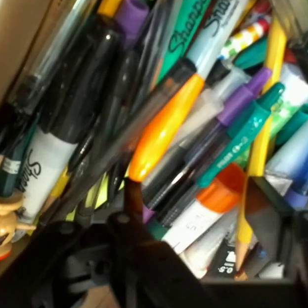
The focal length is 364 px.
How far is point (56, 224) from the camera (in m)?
0.12
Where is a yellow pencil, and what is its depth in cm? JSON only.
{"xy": [258, 153], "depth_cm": 16.5}
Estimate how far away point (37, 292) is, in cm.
9.0
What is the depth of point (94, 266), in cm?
11.7
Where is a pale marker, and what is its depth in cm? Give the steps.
Pixel: (218, 27)
Edges: (209, 17), (233, 30)
Size in pixels = √((233 − 209)² + (30 − 17)²) = 27 px
True size ≈ 1.1 cm
Depth = focal length × true size ÷ size in pixels = 364 × 1.1 ÷ 27 = 14.8 cm
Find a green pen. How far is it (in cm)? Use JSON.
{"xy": [240, 137], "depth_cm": 16.1}
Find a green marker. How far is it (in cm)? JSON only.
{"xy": [189, 25], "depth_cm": 14.2}
